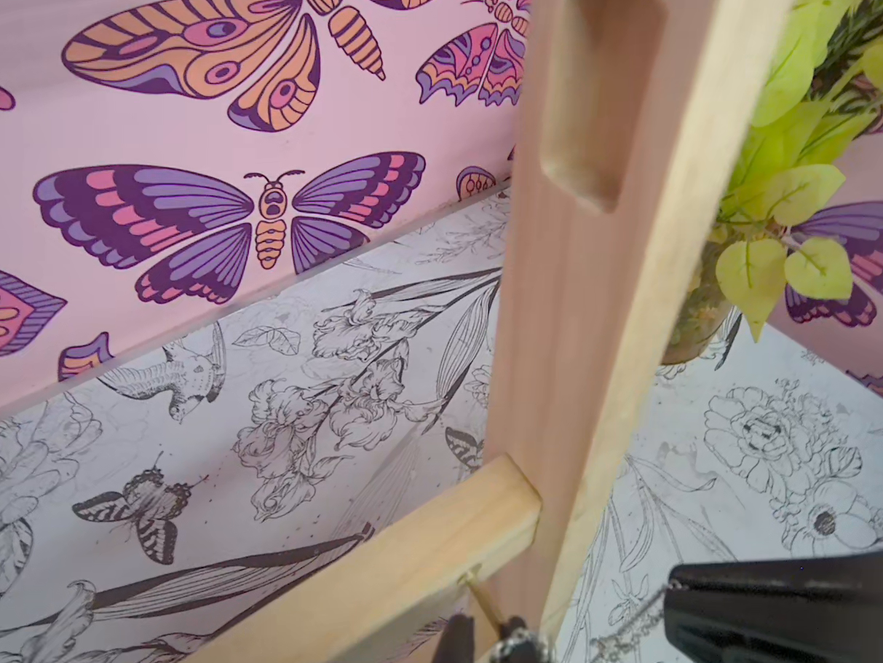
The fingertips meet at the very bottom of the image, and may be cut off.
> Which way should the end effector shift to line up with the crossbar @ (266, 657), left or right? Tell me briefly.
Confirmed: left.
